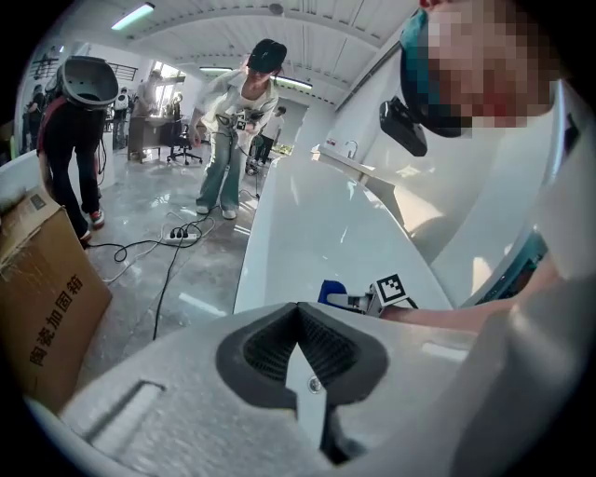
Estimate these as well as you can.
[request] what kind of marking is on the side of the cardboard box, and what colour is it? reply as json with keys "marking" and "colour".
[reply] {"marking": "chinese characters", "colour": "black"}
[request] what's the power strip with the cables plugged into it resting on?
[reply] the shiny grey floor
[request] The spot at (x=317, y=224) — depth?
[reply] 0.82 metres
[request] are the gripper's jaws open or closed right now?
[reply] the gripper looks closed, with its jaw tips meeting.
